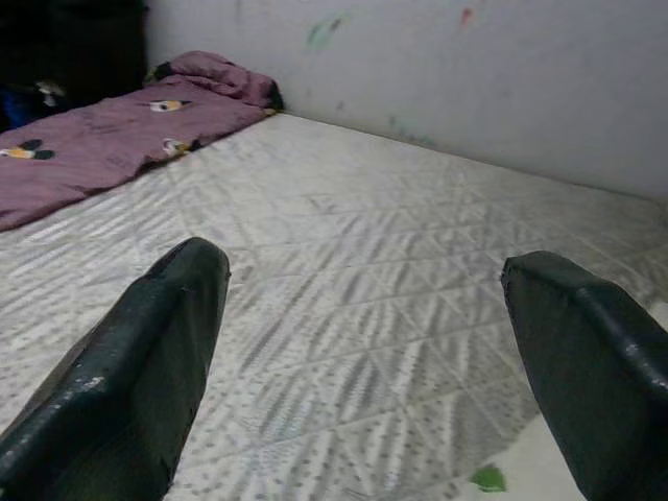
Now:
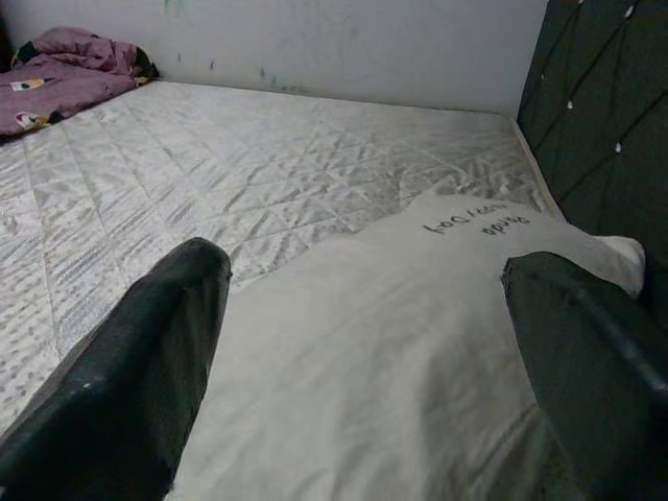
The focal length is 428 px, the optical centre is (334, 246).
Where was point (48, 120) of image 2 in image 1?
[189, 148]
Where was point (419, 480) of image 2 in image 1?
out of view
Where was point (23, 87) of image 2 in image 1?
[161, 108]
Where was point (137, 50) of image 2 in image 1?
[272, 83]
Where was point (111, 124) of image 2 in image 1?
[248, 160]
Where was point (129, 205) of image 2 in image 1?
[291, 267]
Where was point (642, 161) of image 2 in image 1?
out of view
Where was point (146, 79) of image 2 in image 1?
[273, 111]
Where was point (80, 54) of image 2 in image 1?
[214, 80]
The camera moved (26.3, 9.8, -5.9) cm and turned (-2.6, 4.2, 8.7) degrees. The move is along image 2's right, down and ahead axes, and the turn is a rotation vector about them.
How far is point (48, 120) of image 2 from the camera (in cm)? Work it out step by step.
In image 1: (189, 148)
Lens distortion: small
Corrected for the turn = (189, 148) rotated by (2.6, -4.2, -8.7) degrees = (136, 151)
Shift in x = 136 - 48 = 88 px
Pixels from centre = 136 - 334 = -198 px
Depth = (focal length · move right - pixels from centre · move ahead) / shift = (428 · 26.3 - (-198) · (-5.9)) / 88 = (11256.4 - 1168.2) / 88 = 10088.2 / 88 = 114.6 cm
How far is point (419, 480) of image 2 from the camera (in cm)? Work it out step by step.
In image 1: out of view, so can't triangulate
Estimated depth ≈ 26.6 cm
